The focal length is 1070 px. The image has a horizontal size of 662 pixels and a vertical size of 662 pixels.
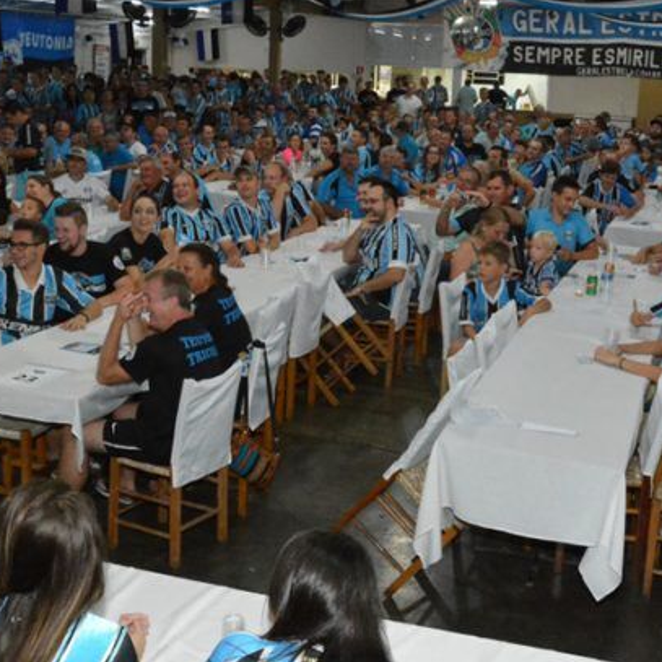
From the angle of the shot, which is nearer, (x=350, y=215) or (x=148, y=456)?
(x=148, y=456)

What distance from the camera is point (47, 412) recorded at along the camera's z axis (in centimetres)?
407

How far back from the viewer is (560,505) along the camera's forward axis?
361 cm

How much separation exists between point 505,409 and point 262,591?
1.16 meters

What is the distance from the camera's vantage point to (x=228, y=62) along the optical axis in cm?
2313

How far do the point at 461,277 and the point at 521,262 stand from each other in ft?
3.92

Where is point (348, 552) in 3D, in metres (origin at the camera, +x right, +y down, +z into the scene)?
(0.03, 0.34, 1.67)

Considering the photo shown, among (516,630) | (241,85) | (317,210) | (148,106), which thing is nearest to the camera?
(516,630)

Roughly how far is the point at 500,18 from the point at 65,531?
19.3 meters

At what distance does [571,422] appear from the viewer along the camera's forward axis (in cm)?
398

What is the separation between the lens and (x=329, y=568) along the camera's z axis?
163 centimetres

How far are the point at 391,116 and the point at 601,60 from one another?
6.27 metres

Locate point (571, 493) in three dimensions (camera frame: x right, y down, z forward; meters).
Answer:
(0.81, 0.55, 3.59)

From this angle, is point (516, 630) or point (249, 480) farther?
point (249, 480)

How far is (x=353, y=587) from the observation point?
1631 mm

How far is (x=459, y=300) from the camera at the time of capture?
5.50 meters

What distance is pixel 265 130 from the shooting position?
12257 mm

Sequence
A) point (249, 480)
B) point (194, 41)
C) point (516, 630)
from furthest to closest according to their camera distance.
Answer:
point (194, 41), point (249, 480), point (516, 630)

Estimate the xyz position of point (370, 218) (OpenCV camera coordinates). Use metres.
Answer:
(0.24, -0.70, 6.67)

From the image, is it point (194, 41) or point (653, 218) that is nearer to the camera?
point (653, 218)

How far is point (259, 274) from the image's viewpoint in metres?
6.29

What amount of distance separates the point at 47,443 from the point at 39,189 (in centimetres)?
222

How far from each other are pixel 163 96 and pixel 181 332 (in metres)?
12.3
